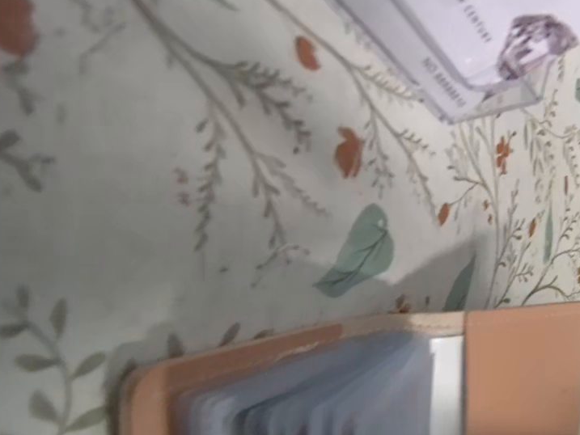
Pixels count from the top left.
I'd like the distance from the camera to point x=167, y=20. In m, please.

Roughly 0.109 metres.

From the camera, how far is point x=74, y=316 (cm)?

The camera is 9.7 centimetres from point x=74, y=316.

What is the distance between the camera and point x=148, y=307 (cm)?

Roughly 10.6 centimetres from the viewpoint.

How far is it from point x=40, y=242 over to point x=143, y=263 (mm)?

Looks like 17 millimetres.

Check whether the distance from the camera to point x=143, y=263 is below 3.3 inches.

no

